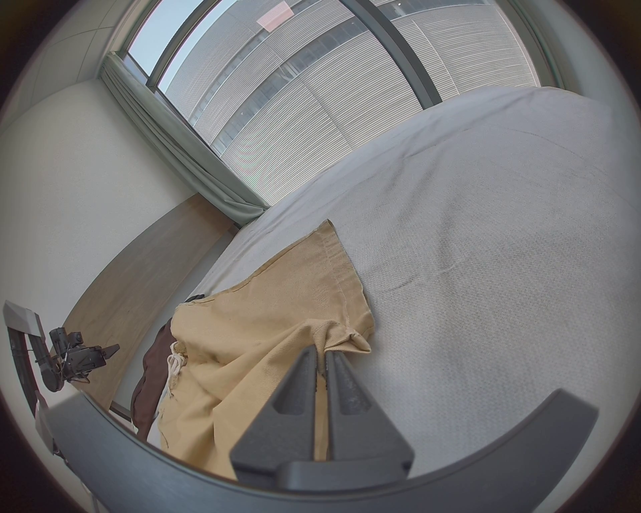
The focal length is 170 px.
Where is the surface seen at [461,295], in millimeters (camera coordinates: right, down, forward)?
(93, 25, 92)

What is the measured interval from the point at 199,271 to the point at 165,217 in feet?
1.410

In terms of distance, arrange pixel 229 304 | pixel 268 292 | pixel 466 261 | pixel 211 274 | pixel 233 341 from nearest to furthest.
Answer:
pixel 466 261
pixel 233 341
pixel 268 292
pixel 229 304
pixel 211 274

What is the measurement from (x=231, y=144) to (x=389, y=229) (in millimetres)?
1323

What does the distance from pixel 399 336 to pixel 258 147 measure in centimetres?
131.0

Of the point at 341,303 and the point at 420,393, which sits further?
the point at 341,303

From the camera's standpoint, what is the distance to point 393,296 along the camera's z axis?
0.419 feet

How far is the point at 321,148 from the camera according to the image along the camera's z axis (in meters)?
1.011

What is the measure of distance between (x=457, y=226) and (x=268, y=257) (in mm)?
363

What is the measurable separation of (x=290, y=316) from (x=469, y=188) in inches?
9.32

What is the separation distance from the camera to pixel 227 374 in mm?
118

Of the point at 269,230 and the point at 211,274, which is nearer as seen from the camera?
the point at 269,230

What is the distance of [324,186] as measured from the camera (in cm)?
58.3

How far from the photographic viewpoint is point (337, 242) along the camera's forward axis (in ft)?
0.781

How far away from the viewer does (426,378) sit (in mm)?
74

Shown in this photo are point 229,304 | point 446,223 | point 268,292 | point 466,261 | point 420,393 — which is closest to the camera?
point 420,393

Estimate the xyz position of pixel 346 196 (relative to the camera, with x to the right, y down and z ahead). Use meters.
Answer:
(0.058, -0.131, 0.361)

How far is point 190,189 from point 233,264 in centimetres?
107.3

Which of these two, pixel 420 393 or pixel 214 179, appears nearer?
pixel 420 393

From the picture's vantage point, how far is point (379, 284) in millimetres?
146

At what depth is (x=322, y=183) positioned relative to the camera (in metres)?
0.646

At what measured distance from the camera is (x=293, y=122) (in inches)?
36.11

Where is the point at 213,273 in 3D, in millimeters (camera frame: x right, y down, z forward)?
(-526, 82, 769)
